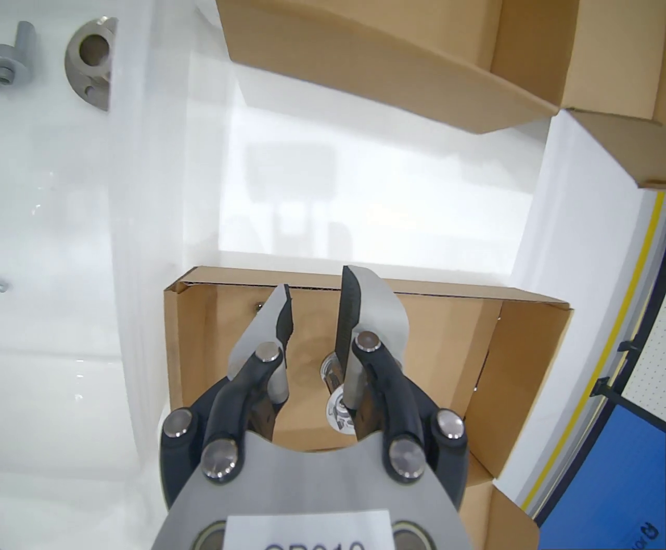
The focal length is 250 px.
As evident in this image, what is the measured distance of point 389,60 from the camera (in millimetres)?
133

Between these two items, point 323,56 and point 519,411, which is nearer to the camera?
point 323,56

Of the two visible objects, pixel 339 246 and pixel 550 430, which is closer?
pixel 339 246

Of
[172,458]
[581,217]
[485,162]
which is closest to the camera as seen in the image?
[172,458]

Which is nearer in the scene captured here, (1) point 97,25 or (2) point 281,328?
(2) point 281,328

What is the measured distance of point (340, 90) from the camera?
0.184m

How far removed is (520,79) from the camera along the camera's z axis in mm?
167

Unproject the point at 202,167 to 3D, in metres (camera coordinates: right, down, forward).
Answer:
(-0.092, -0.079, 0.180)

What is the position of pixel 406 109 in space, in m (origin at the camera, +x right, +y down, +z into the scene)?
(0.064, -0.133, 0.193)

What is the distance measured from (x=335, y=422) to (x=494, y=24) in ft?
1.188

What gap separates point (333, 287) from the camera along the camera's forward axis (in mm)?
177

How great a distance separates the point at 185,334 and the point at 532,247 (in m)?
1.351

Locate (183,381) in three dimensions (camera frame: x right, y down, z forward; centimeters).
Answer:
(-9.0, 6.7, 15.5)

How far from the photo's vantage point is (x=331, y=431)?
0.911 feet

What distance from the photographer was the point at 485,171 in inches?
9.02

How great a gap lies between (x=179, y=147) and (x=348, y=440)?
333 millimetres

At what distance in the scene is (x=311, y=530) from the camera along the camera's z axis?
4.6 centimetres

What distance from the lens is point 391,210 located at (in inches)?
8.65

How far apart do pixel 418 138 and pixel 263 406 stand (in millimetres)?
227

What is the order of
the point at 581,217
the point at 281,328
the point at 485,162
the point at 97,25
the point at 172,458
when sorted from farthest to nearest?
the point at 581,217 → the point at 485,162 → the point at 97,25 → the point at 281,328 → the point at 172,458

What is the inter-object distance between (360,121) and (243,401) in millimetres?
207

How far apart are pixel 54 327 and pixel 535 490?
102.24 inches

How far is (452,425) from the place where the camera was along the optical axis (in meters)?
0.067
